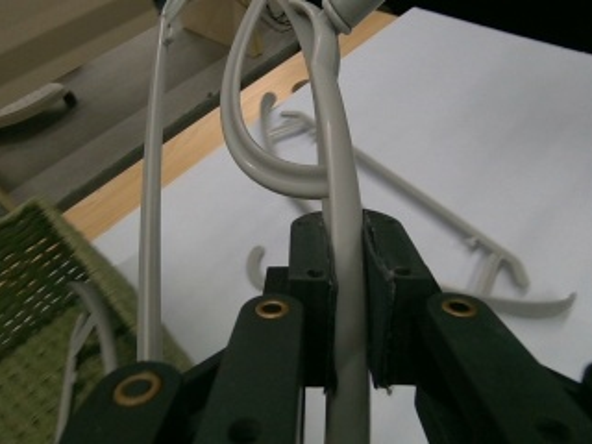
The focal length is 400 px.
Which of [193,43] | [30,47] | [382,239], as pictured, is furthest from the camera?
[193,43]

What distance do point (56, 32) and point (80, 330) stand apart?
3.998ft

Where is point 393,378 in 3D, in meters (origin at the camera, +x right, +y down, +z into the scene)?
(0.019, 0.031, 0.078)

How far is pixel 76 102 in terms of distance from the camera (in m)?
1.774

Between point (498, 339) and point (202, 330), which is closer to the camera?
point (498, 339)

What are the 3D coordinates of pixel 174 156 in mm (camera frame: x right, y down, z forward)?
(-164, -89, 544)

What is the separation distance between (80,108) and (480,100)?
1.737 metres

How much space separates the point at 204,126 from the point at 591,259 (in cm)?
48.4

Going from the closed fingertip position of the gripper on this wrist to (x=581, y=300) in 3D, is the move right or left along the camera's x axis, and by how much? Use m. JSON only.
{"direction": "right", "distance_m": 0.229}

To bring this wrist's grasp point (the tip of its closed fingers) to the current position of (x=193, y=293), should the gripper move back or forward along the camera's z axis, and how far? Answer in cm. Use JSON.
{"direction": "forward", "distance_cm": 27.7}

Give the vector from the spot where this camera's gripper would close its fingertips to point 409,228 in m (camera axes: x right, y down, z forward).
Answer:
(0.103, -0.001, 0.287)

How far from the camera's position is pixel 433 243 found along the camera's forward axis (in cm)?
38.6

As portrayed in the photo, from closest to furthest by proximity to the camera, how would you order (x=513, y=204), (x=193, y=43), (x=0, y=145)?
(x=513, y=204) < (x=0, y=145) < (x=193, y=43)

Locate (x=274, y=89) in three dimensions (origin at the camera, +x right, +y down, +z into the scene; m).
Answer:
(-0.032, -0.199, 0.605)

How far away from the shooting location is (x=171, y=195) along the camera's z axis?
477mm

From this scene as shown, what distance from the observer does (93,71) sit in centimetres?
191.9

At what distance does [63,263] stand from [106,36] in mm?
1234

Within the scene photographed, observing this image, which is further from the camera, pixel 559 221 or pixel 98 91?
pixel 98 91

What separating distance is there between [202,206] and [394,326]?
40.5cm

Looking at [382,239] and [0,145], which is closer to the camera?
[382,239]

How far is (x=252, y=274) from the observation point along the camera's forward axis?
0.389 m

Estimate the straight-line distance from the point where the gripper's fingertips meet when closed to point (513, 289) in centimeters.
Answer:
29.9

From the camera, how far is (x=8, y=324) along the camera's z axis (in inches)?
14.12

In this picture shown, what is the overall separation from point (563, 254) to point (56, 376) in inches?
18.29

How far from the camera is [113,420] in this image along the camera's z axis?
0.051 meters

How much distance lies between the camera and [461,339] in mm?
62

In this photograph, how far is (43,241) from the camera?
0.347 metres
